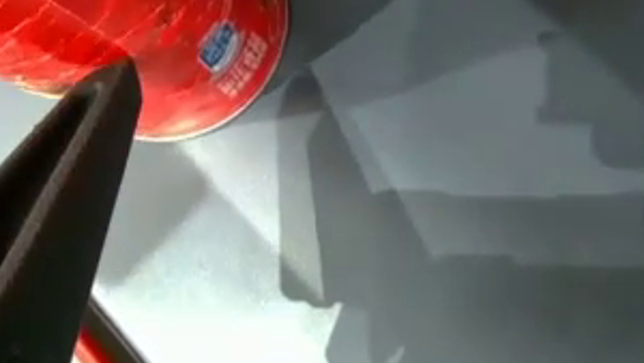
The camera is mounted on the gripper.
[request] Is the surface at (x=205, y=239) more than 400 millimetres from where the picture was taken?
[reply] No.
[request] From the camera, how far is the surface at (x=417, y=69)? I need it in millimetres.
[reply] 201 millimetres.
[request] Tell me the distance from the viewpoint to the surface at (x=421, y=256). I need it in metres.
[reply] 0.193 metres.
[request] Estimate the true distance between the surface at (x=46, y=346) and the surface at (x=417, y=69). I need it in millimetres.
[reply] 138 millimetres.
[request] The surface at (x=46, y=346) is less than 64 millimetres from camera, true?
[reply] No.
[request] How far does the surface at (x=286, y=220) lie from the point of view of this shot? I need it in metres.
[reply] 0.201 metres.
